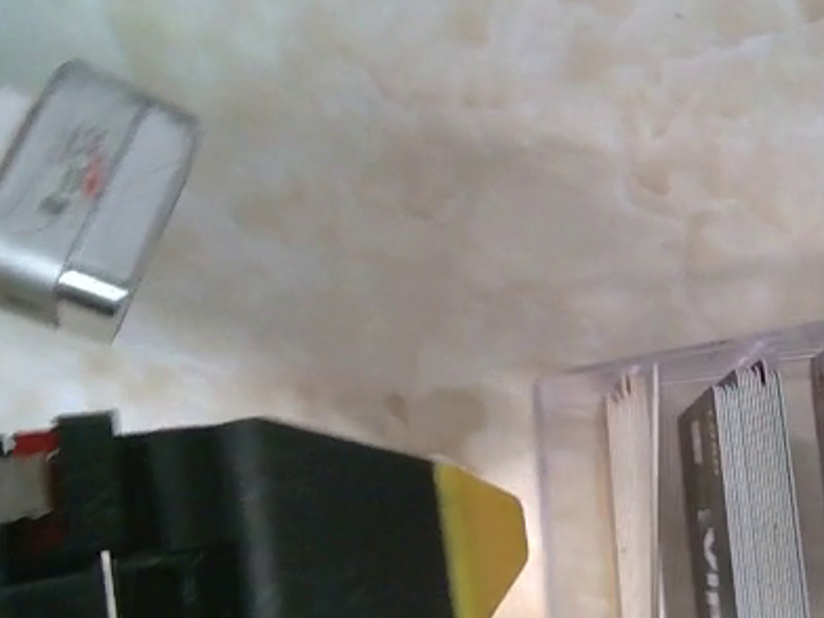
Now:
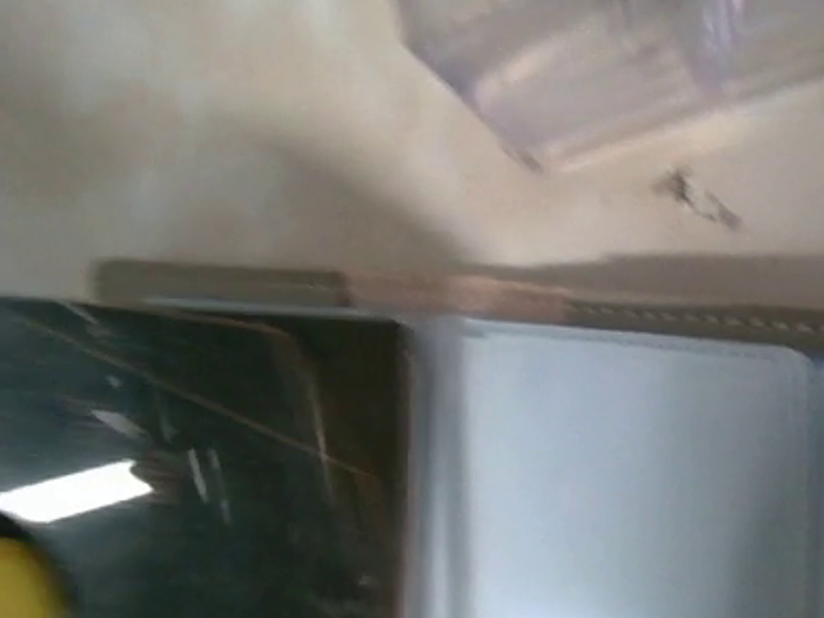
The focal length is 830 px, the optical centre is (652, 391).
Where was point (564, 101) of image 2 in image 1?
out of view
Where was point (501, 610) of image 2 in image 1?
out of view
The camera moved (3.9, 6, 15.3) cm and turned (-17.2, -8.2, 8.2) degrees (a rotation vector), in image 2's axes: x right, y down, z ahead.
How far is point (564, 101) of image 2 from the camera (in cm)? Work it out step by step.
Match in image 1: out of view, so can't triangulate
Depth ≈ 11.8 cm
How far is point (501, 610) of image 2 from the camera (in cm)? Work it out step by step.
Match in image 1: out of view, so can't triangulate
Depth ≈ 12.8 cm
